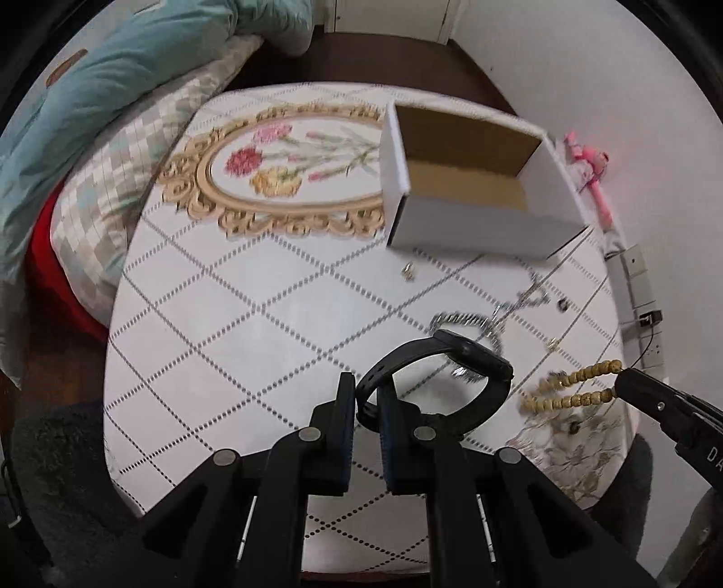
Tell me the distance from the camera to the counter at pixel column 226, row 316. (in millimeters)
=> 200 mm.
What is the depth value of the spot at column 523, row 366 in millimeters?
=> 210 mm.
Report the depth value at the spot at column 312, row 407. (in millimeters)
=> 187 mm.
